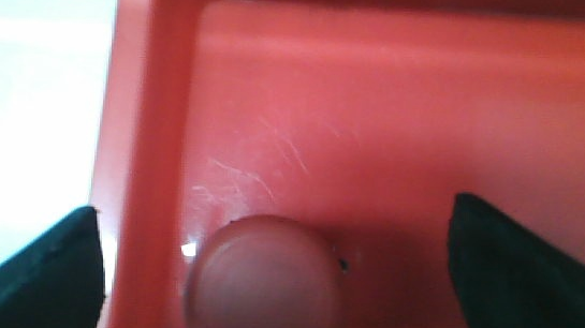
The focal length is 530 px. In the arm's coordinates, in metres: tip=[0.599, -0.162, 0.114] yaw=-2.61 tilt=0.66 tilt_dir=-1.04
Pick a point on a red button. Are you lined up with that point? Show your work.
Red button: at (267, 292)
Where the gripper would land if it went straight down: (284, 242)
Offset right in the picture ≈ -0.004 m
Offset up in the picture ≈ -0.010 m
Picture right, in the arm's axes = (cos(yaw), sin(yaw)) = (cos(-2.61), sin(-2.61)) = (-0.862, -0.507)
Picture up, in the arm's axes = (-sin(yaw), cos(yaw)) = (0.507, -0.862)
Move = offset right · picture right + offset up · picture up = -0.004 · (-0.862, -0.507) + (-0.010) · (0.507, -0.862) = (-0.002, 0.011) m
Target = tip + move = (0.599, -0.162) + (-0.002, 0.011) = (0.597, -0.151) m
Length of the move = √((-0.002)² + 0.011²) = 0.011 m
Lined up (within 0.02 m)? 0.011 < 0.02, so yes
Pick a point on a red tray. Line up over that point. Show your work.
Red tray: at (382, 120)
Where the gripper would land if it went straight down: (284, 242)
Offset right in the picture ≈ 0.040 m
Offset up in the picture ≈ 0.048 m
Picture right, in the arm's axes = (cos(yaw), sin(yaw)) = (cos(-2.61), sin(-2.61)) = (-0.862, -0.507)
Picture up, in the arm's axes = (-sin(yaw), cos(yaw)) = (0.507, -0.862)
Move = offset right · picture right + offset up · picture up = 0.040 · (-0.862, -0.507) + 0.048 · (0.507, -0.862) = (-0.010, -0.062) m
Target = tip + move = (0.599, -0.162) + (-0.010, -0.062) = (0.589, -0.224) m
Length of the move = √((-0.010)² + (-0.062)²) = 0.063 m
Lined up to begin with (within 0.02 m)? 0.063 ≥ 0.02, so no
